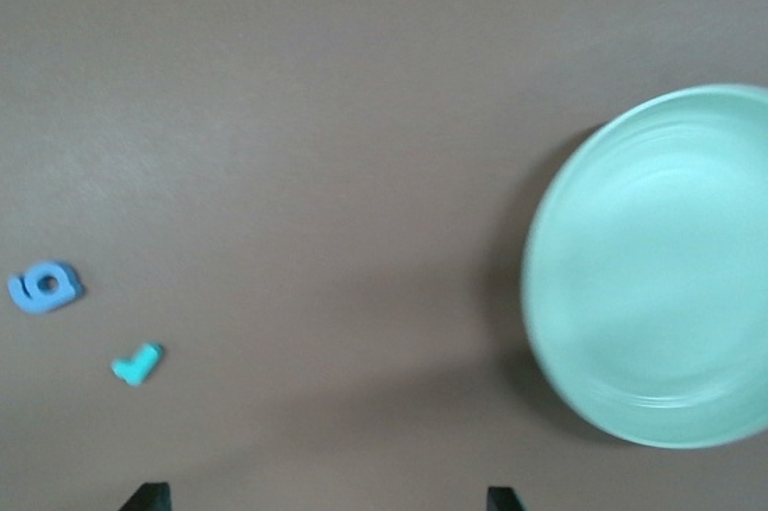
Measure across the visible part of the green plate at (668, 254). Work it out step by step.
True span ~ 19.6 cm
Opposite edges: (667, 95), (667, 447)
Span in the image = 447 - 95 = 352 px
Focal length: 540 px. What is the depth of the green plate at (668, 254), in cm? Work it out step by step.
Depth = focal length * true span / span in the image = 540 * 19.6 / 352 = 30.1 cm
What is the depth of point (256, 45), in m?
0.285
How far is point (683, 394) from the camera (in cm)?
32.1
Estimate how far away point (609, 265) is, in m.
0.306
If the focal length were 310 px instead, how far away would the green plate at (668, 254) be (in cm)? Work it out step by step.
Depth = focal length * true span / span in the image = 310 * 19.6 / 352 = 17.3 cm
